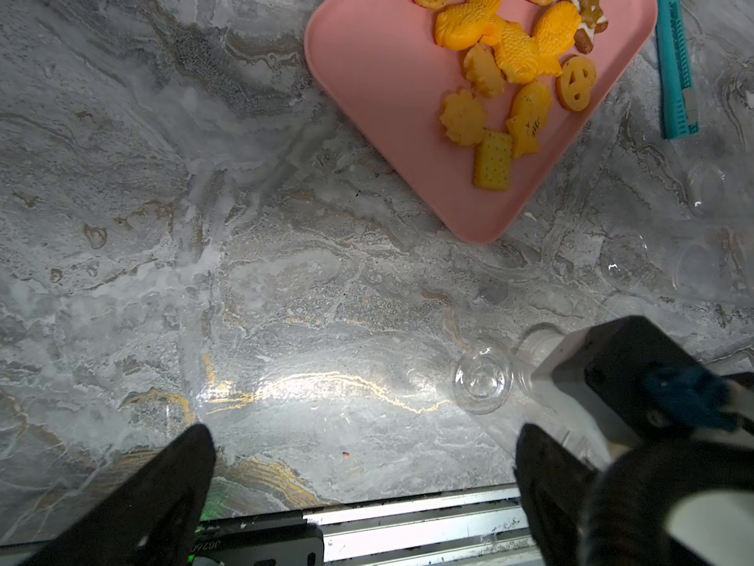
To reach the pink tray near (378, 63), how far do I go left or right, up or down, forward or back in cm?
Head 1.0 cm to the right, 11.0 cm up and 23.2 cm forward.

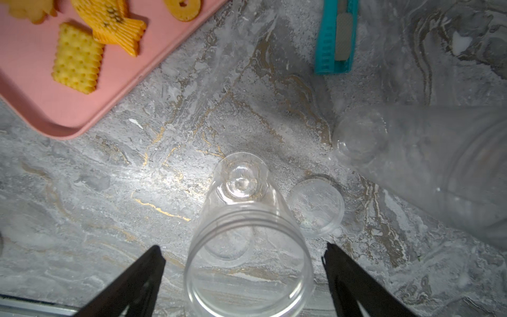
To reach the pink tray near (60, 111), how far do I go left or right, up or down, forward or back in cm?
Head 18.1 cm to the left, 4.6 cm up and 10.7 cm forward.

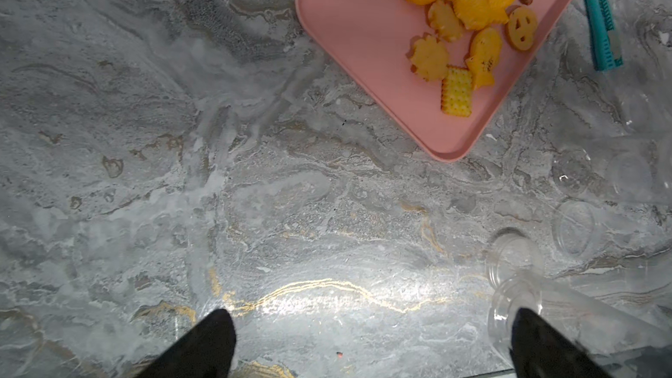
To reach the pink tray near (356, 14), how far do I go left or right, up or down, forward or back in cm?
Head 1.7 cm to the left, 8.3 cm up and 25.1 cm forward.

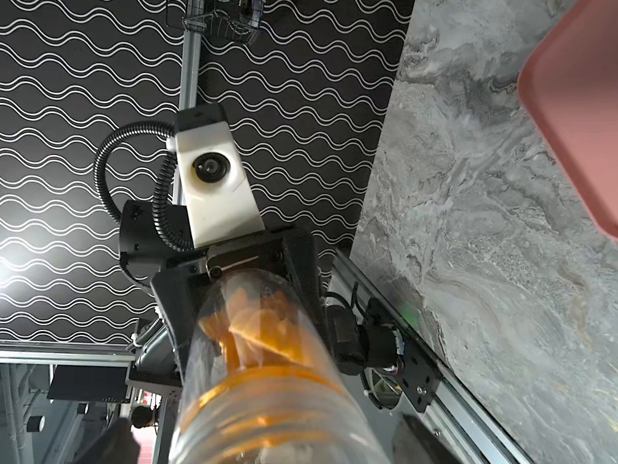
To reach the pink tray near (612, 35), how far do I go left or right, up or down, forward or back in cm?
Head 30.0 cm to the right, 11.1 cm up and 27.8 cm forward.

